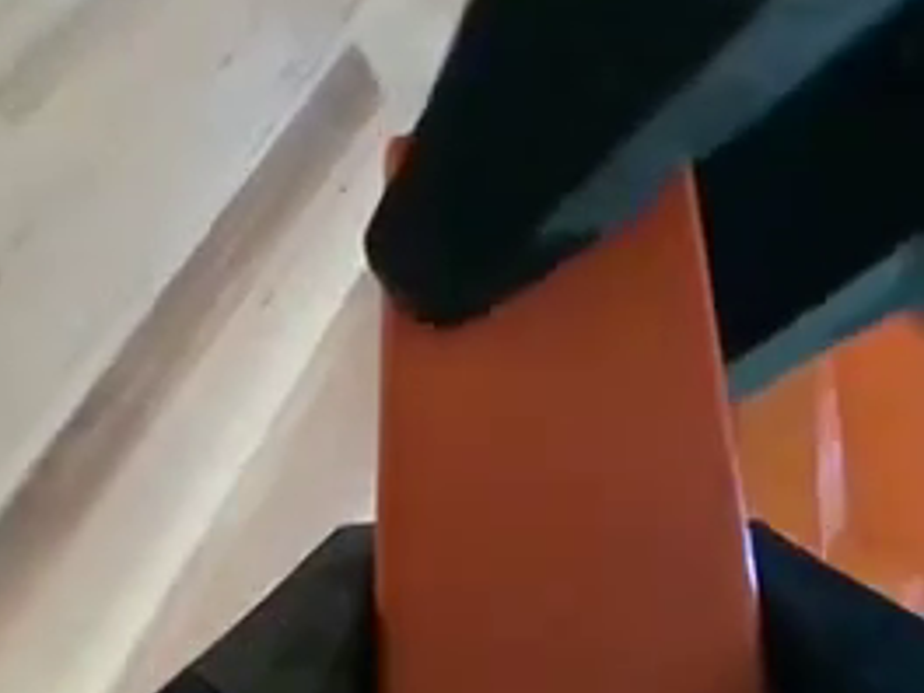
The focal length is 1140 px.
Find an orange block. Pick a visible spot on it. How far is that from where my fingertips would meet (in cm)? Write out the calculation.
Where the fingertips would meet: at (568, 573), depth ≈ 10.9 cm
Orange block: at (568, 607), depth ≈ 8.4 cm
Ahead = object depth − fingertip depth = 8.4 − 10.9 = -2.5 cm
Right of the fingertips ≈ -0.2 cm
Down from the fingertips ≈ -0.2 cm
Total distance = √(ahead² + right² + down²) = √((-2.5)² + (-0.2)² + (-0.2)²) = 2.5 cm
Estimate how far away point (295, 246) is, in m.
0.287
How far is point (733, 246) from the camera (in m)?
0.127
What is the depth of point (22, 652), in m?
0.215
